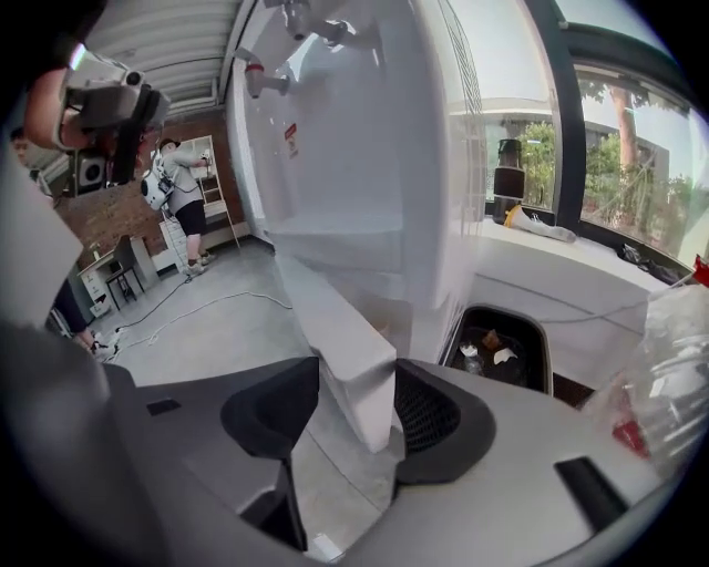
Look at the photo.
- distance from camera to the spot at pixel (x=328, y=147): 14.7 cm
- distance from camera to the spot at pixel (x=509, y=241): 27.6 cm
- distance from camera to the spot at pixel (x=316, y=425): 32.6 cm
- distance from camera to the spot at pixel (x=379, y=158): 11.7 cm
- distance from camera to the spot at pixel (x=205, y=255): 180.7 cm
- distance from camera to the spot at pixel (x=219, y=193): 209.0 cm
